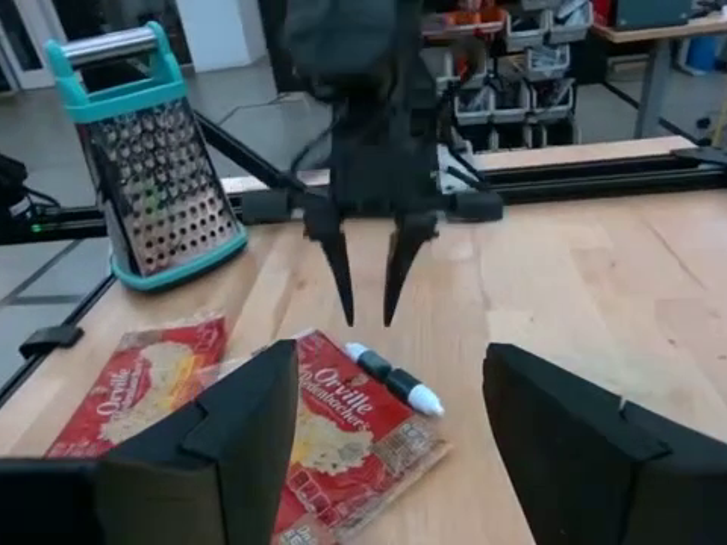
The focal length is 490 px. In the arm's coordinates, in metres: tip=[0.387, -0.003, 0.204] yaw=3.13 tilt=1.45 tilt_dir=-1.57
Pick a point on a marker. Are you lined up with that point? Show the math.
Marker: at (394, 377)
Going straight down, the gripper lands: below the picture
Gap right in the picture ≈ 0.007 m
Gap up in the picture ≈ 0.198 m
Picture right, in the arm's axes = (cos(yaw), sin(yaw)) = (cos(3.13), sin(3.13)) = (-1.000, 0.012)
Picture up, in the arm's axes = (-sin(yaw), cos(yaw)) = (-0.012, -1.000)
Move = gap right × picture right + gap up × picture up = 0.007 × (-1.000, 0.012) + 0.198 × (-0.012, -1.000) = (-0.009, -0.198) m
New position = tip + move = (0.387, -0.003) + (-0.009, -0.198) = (0.378, -0.201) m
Length of the move = √((-0.009)² + (-0.198)²) = 0.198 m
Lined up (within 0.02 m)? 0.198 ≥ 0.02, so no
